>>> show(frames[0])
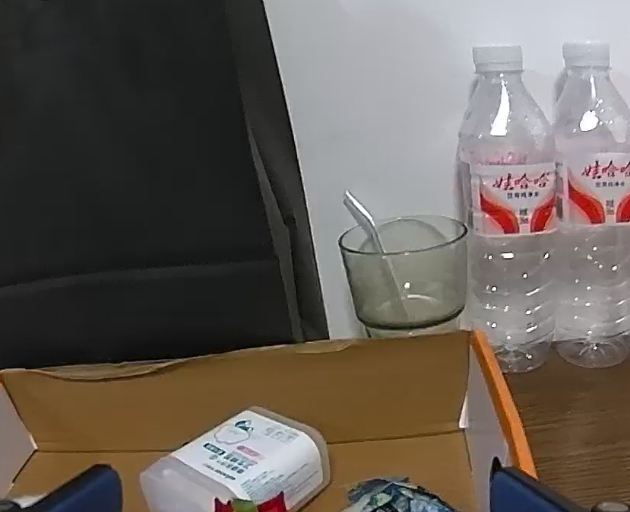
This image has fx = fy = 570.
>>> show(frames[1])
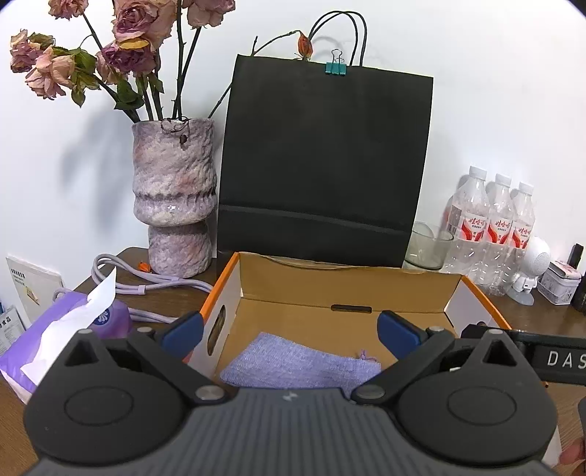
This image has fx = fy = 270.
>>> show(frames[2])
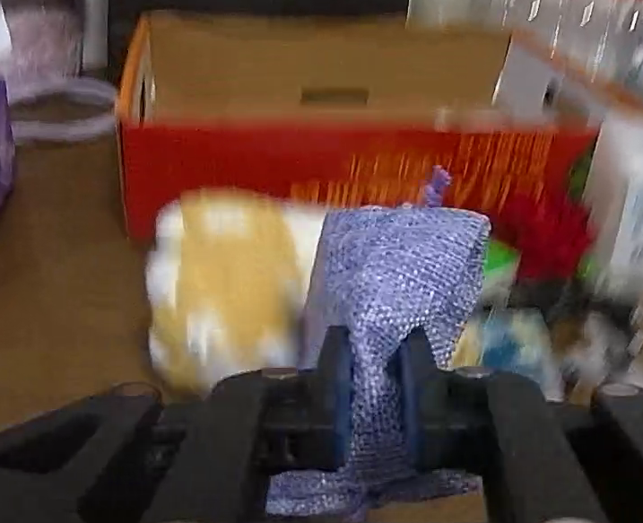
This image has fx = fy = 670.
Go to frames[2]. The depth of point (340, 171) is 0.350 meters.
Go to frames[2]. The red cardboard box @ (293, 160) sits 0.341 meters from the camera.
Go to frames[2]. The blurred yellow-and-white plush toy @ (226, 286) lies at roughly 0.242 meters from the camera.
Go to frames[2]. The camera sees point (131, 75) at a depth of 0.373 meters.
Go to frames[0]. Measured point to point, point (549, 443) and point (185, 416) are 0.228 meters apart.
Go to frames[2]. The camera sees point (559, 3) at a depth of 0.620 meters.
